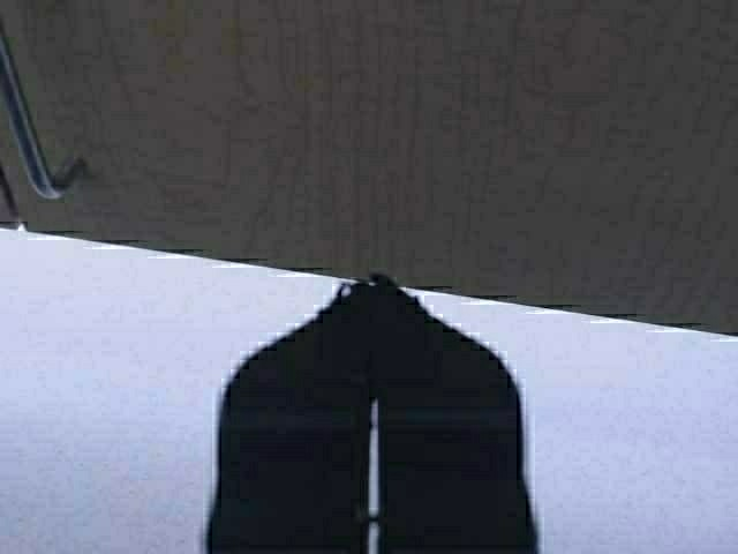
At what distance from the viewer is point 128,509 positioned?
491 millimetres

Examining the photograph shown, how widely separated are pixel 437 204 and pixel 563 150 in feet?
0.185

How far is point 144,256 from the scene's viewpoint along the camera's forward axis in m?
0.689

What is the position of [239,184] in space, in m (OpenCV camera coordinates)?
(-0.069, -0.032, 0.314)

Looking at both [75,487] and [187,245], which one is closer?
[187,245]

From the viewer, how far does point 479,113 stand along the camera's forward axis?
0.275 meters

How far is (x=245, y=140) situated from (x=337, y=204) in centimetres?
4.6

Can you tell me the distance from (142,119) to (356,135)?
88 mm

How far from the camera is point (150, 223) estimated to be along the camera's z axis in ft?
1.099

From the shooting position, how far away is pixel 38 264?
0.680 meters

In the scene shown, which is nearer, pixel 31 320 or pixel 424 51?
pixel 424 51

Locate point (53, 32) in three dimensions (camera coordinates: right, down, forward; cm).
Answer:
(-13.1, -8.5, 27.7)

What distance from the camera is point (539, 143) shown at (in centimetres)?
27.9

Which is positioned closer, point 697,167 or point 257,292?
point 697,167

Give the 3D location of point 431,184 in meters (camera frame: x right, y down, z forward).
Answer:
(0.012, -0.030, 0.299)

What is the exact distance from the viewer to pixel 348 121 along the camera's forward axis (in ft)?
0.939

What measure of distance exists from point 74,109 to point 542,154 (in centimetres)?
18.9

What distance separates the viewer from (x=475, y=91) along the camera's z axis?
270mm

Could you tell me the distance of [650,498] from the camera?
0.572 m

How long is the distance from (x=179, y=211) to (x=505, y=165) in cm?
14.6

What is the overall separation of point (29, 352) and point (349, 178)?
43.8 centimetres
